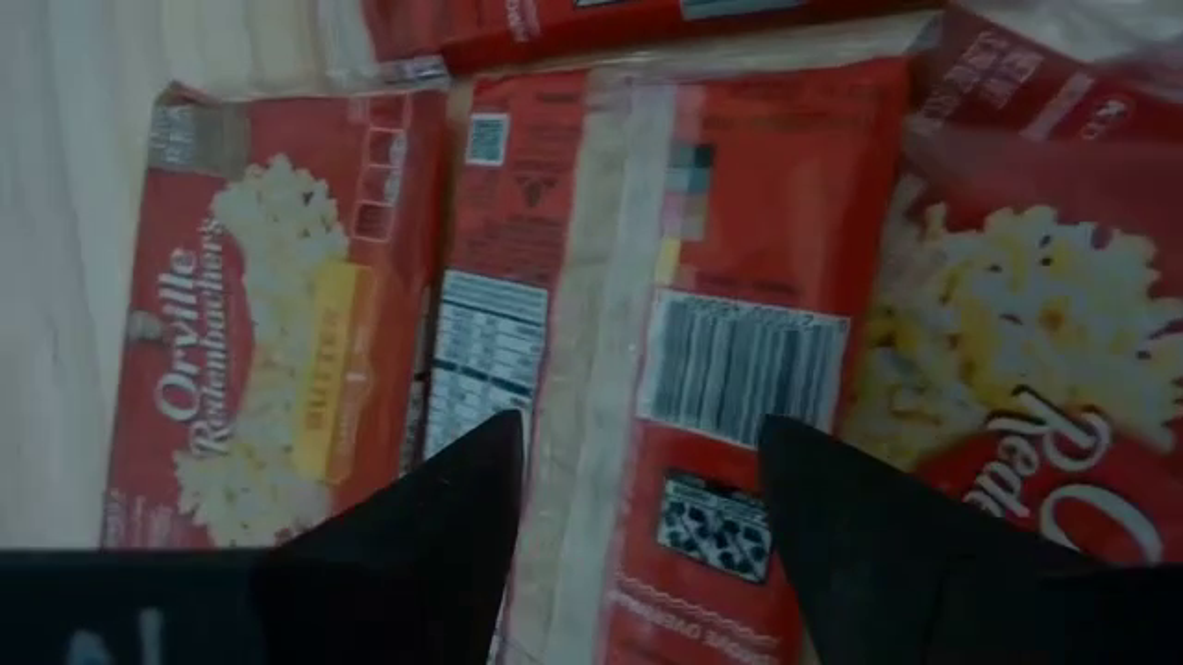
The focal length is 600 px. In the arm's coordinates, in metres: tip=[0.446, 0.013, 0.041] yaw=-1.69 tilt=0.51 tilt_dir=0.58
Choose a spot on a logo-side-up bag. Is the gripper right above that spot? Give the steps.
Logo-side-up bag: pixel (261, 390)
Spot straight below the gripper: (673, 432)
Error right in the image ≈ -0.132 m
Error up in the image ≈ 0.006 m
Image right, in the arm's axes = (cos(yaw), sin(yaw)) = (cos(-1.69), sin(-1.69)) = (-0.119, -0.993)
Image up, in the arm's axes = (-sin(yaw), cos(yaw)) = (0.993, -0.119)
Move = error right * image right + error up * image up = -0.132 * (-0.119, -0.993) + 0.006 * (0.993, -0.119) = (0.022, 0.130) m
New position = tip + move = (0.446, 0.013) + (0.022, 0.130) = (0.468, 0.143) m
Distance to move = sqrt(0.022^2 + 0.130^2) = 0.132 m
Lined up (within 0.02 m)? 0.132 >= 0.02, so no
